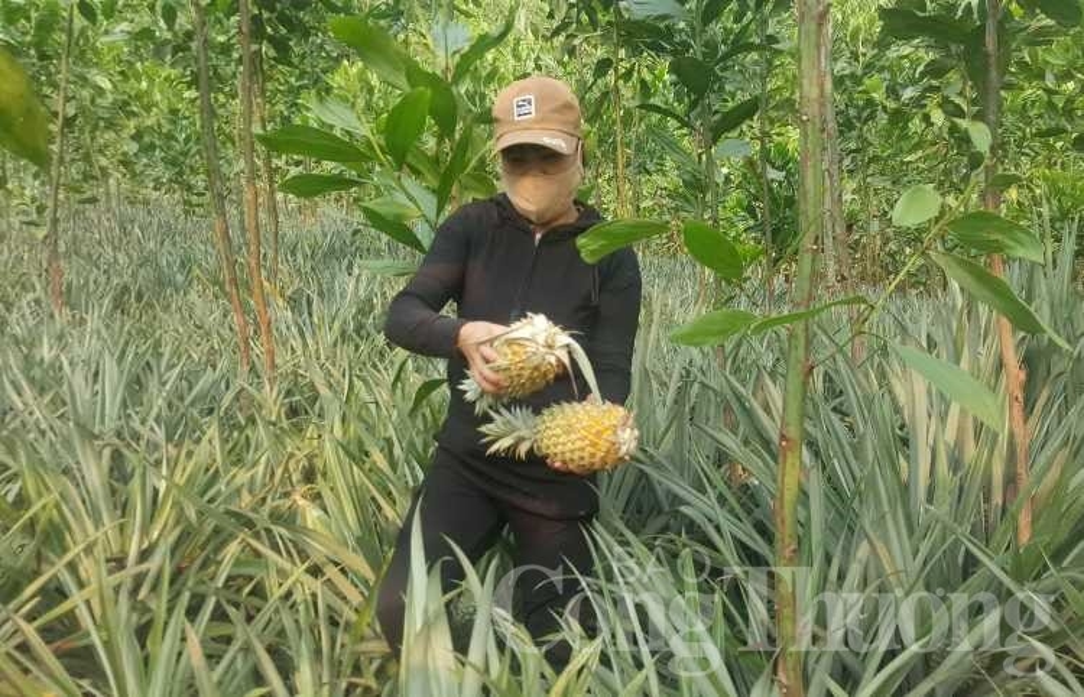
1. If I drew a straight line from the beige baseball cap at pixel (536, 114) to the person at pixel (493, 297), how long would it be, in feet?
around 1.2 ft
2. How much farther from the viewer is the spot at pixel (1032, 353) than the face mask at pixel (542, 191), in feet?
around 2.6 ft
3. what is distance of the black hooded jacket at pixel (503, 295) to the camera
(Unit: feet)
around 9.8 ft
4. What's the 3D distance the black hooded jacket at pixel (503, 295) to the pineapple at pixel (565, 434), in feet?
around 1.4 ft
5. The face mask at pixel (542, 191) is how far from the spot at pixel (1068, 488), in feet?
around 4.2 ft
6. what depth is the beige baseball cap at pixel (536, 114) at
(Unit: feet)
around 9.4 ft
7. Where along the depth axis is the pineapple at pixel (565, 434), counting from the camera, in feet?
around 8.8 ft
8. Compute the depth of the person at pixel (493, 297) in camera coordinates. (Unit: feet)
around 9.8 ft
